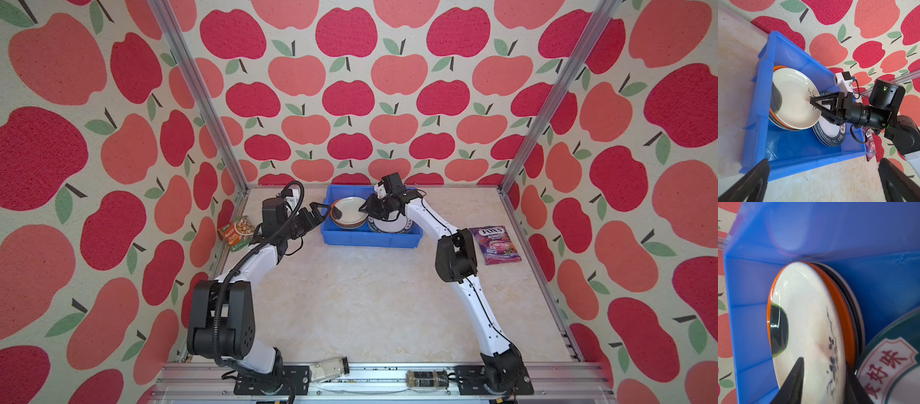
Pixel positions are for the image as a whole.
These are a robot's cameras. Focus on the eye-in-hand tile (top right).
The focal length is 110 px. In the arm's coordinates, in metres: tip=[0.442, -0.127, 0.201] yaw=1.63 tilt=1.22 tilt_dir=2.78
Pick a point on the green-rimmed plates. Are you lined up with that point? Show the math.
Green-rimmed plates: at (832, 139)
Where the gripper would land, going straight down: (742, 170)
Offset right in the picture ≈ 0.220 m
Offset up in the picture ≈ 0.085 m
Picture right, in the arm's axes = (cos(yaw), sin(yaw)) = (cos(1.63), sin(1.63)) = (-0.059, 0.998)
Picture up, in the arm's axes = (-sin(yaw), cos(yaw)) = (-0.998, -0.059)
Move = offset right · picture right + offset up · picture up = 0.220 · (-0.059, 0.998) + 0.085 · (-0.998, -0.059) = (-0.098, 0.215) m
Target = tip + move = (0.442, -0.127) + (-0.098, 0.215) = (0.344, 0.088) m
Distance to move = √((-0.098)² + 0.215²) = 0.236 m
Lined up (within 0.02 m)? 0.236 ≥ 0.02, so no
